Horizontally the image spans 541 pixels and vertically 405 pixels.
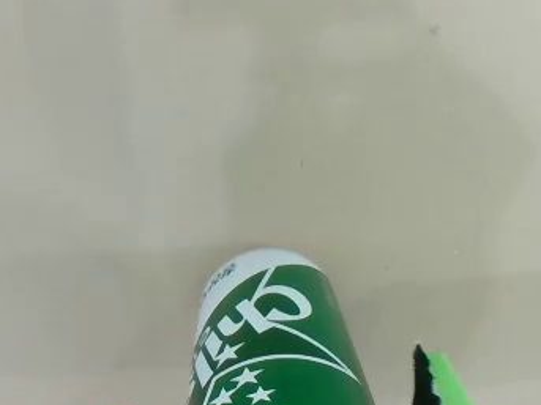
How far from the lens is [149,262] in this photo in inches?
8.30

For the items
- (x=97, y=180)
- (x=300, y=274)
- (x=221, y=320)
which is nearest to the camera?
(x=221, y=320)

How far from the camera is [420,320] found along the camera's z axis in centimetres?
22.3

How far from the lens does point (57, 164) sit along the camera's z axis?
19.9cm

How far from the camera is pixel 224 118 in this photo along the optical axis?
0.197 metres

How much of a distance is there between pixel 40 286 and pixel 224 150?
9.1 centimetres

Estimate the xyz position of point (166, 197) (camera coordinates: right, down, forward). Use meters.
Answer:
(-0.037, -0.002, 0.204)

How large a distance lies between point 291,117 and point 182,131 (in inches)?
1.51

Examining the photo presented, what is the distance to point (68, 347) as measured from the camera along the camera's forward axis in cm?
22.0

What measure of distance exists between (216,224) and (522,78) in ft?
0.417

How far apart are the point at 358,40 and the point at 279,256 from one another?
0.263 ft

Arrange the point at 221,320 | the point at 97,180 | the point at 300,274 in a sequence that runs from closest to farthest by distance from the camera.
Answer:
the point at 221,320, the point at 300,274, the point at 97,180

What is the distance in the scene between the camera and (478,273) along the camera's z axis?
21.9cm

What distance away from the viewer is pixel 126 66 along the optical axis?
0.625ft

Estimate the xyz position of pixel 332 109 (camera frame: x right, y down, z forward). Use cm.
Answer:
(2.2, -3.3, 19.8)

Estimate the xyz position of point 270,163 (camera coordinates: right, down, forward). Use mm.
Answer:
(0, -14, 203)

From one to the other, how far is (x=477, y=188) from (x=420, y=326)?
0.199ft

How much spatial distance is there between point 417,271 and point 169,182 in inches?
3.95

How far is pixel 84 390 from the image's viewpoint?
0.741 feet

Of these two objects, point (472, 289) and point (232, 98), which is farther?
point (472, 289)

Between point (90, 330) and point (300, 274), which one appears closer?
point (300, 274)

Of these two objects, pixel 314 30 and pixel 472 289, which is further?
pixel 472 289

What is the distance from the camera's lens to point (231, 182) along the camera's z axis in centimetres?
20.4
